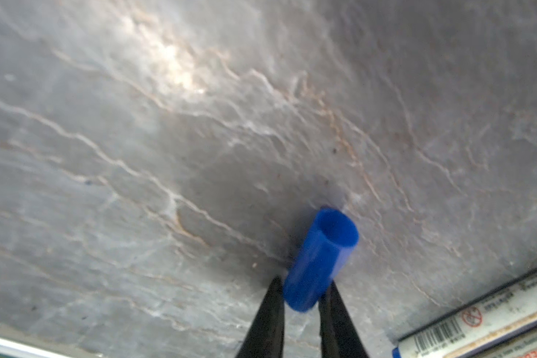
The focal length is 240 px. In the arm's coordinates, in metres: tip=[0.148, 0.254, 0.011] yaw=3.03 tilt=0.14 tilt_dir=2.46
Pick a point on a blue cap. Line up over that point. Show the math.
Blue cap: at (321, 257)
Where the gripper would land: (299, 291)
Gap right in the picture ~ 0.005 m
Gap up in the picture ~ 0.030 m
Picture right, in the arm's axes = (cos(yaw), sin(yaw)) = (cos(3.03), sin(3.03)) = (-0.994, 0.111)
Picture up, in the arm's axes = (-sin(yaw), cos(yaw)) = (-0.111, -0.994)
Move = gap right * picture right + gap up * picture up = 0.005 * (-0.994, 0.111) + 0.030 * (-0.111, -0.994) = (-0.008, -0.029) m
Target = tip + move = (0.148, 0.254) + (-0.008, -0.029) = (0.140, 0.225) m
Length of the move = sqrt((-0.008)**2 + (-0.029)**2) = 0.030 m
Lined up before moving (within 0.02 m)? 0.030 >= 0.02, so no
